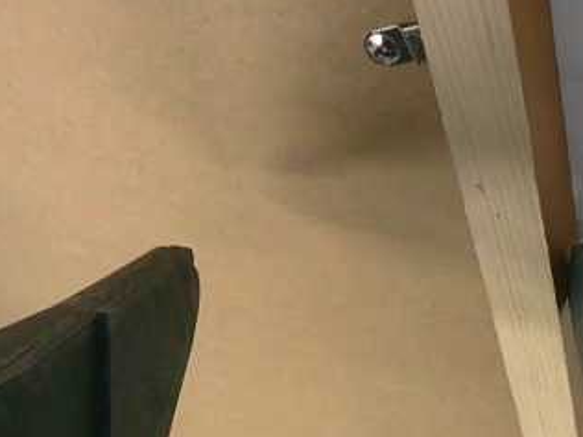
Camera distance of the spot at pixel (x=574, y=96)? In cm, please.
approx. 12.6 cm
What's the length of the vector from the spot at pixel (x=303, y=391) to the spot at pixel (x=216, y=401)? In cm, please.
approx. 5.4 cm
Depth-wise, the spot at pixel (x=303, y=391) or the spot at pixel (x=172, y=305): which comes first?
the spot at pixel (x=172, y=305)
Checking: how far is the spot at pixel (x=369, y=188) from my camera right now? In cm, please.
approx. 17.0 cm
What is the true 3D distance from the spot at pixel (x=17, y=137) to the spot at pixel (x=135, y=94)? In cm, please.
approx. 6.1 cm
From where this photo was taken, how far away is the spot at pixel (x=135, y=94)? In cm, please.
approx. 18.8 cm
